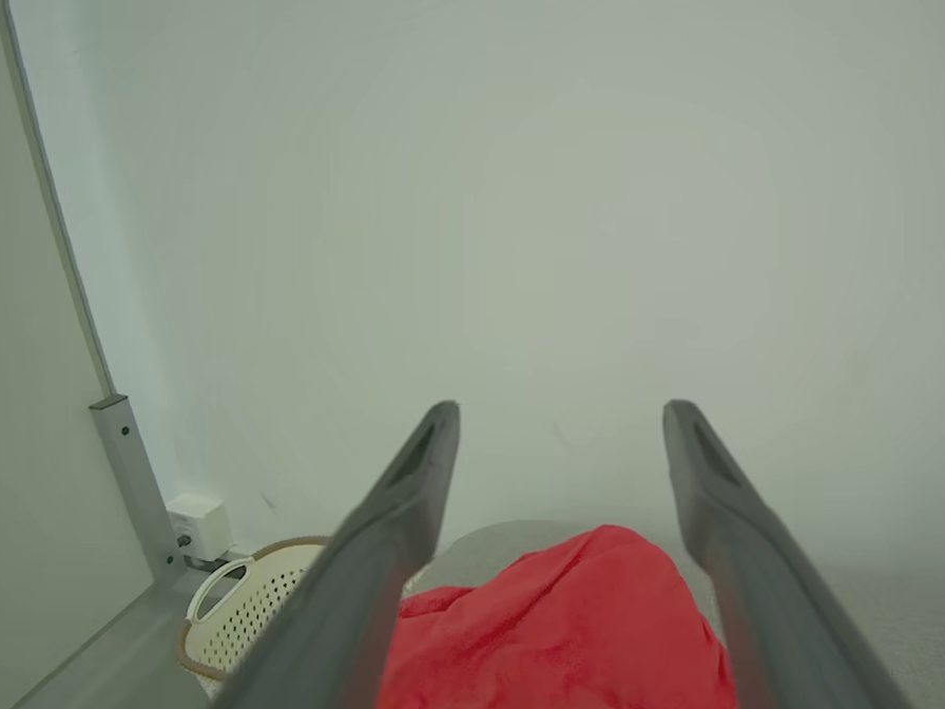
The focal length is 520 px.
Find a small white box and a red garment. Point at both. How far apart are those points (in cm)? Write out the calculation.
Small white box: at (195, 510), depth ≈ 72.2 cm
Red garment: at (556, 663), depth ≈ 28.2 cm
Offset in the image plane ≈ 50.5 cm
Depth offset = 72.2 − 28.2 = 44.0 cm
Straight-line distance = √(offset in the image plane² + depth offset²) = √(50.5² + 44.0²) = 67.0 cm
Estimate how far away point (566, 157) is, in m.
0.48
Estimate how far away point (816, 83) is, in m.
0.41
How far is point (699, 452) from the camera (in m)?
0.09
